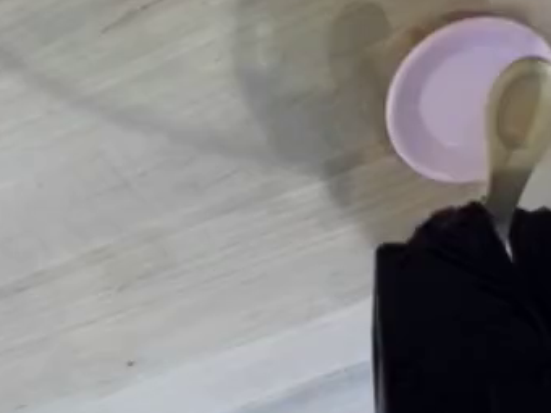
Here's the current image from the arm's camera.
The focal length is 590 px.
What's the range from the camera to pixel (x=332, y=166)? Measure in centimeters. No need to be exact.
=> 28cm.
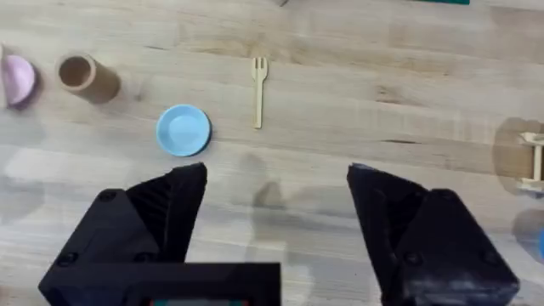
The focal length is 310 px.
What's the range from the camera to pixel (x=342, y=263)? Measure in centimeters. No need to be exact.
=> 44cm.
